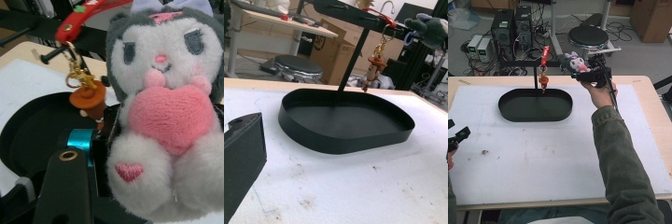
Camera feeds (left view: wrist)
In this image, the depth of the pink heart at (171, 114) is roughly 0.067 m.
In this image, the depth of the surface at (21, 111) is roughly 0.386 m.
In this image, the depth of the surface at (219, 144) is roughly 0.063 m.
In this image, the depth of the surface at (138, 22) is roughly 0.090 m.
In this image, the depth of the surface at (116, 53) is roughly 0.095 m.
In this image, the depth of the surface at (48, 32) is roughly 0.215 m.
